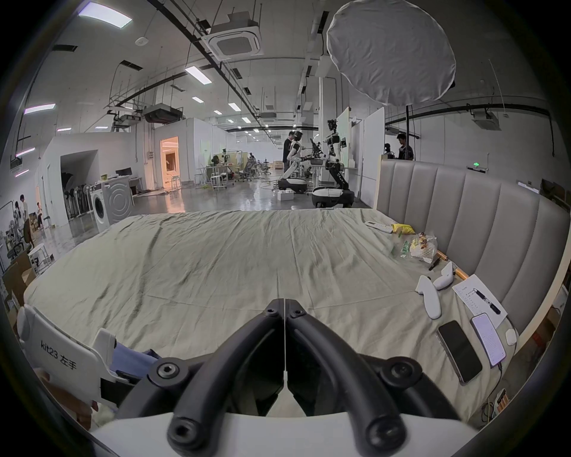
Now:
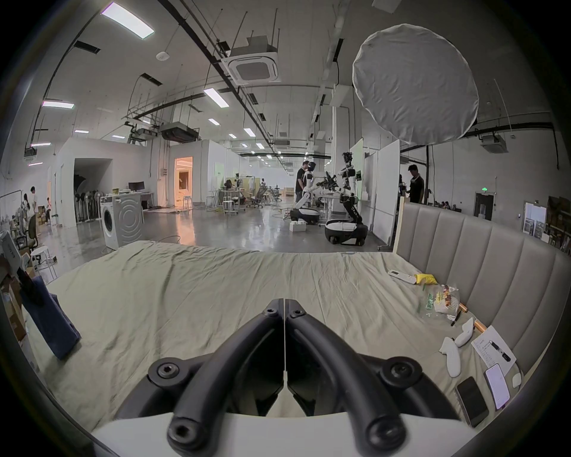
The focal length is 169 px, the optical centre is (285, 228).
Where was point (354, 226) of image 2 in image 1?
[340, 191]
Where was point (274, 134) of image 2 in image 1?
[260, 107]
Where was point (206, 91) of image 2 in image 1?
[188, 69]
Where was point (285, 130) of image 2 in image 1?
[271, 103]
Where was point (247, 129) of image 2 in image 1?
[232, 104]
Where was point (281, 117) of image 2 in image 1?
[266, 90]
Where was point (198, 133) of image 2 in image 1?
[182, 112]
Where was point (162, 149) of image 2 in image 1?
[147, 132]
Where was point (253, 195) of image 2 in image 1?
[241, 170]
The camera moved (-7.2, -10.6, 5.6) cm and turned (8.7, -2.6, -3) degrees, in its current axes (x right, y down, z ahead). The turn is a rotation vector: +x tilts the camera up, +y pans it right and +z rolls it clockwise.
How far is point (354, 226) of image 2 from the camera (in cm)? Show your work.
Match in image 1: (340, 191)
Lens distortion: small
Corrected for the turn = (340, 191) rotated by (-8.7, 2.6, 3) degrees = (349, 220)
Parallax in y = 220 − 226 = -6 px, too small to triangulate
Depth ≈ 260.8 cm
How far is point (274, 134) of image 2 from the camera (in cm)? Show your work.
Match in image 1: (260, 107)
Lens distortion: too large to triangulate
Depth ≈ 721.7 cm
